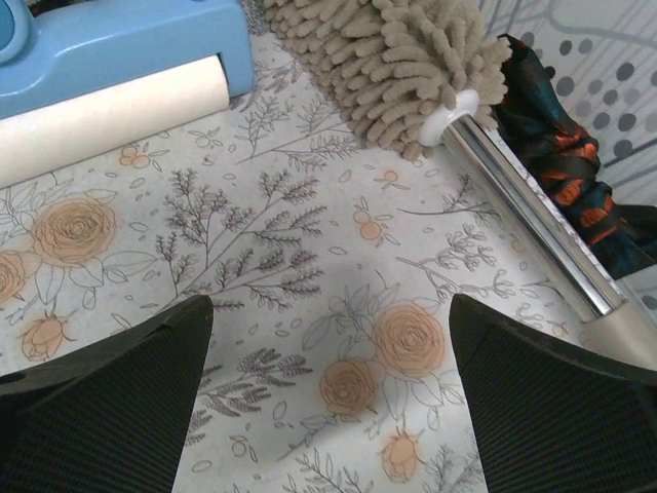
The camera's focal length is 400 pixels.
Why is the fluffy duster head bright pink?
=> The fluffy duster head isn't pink; it's beige.
Which of these two is further from the camera: the surface at 285,190, the surface at 562,370?
=> surface at 285,190
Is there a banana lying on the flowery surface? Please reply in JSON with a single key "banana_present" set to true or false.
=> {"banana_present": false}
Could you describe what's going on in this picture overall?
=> Two black gripper fingers reach in over a pale surface printed with peach flowers and grey sprigs. Around the edges are a white roller with a blue frame, a fluffy beige duster with a shiny metal handle, and some dark teal and orange fabric. A pale wall with round holes, like the side of a basket, stands at the upper right.
please estimate depth for the beige duster @ 401,62
Give it in m. Number only.
=> 0.215
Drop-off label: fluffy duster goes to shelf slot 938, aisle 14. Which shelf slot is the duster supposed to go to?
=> The duster should go to shelf slot 938.
Is the surface at 142,444 at less than 0.059m from the camera?
=> no
Which object has the greater depth, the surface at 372,27 or the blue lint roller @ 112,73?
=> surface at 372,27
